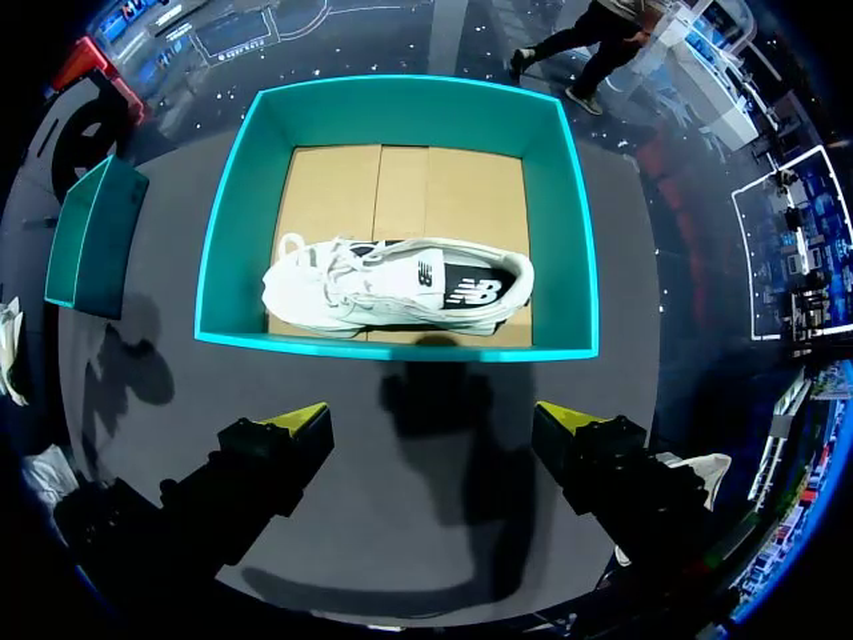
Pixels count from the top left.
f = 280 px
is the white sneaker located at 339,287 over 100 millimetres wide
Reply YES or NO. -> NO
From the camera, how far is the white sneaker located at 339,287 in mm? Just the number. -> 256
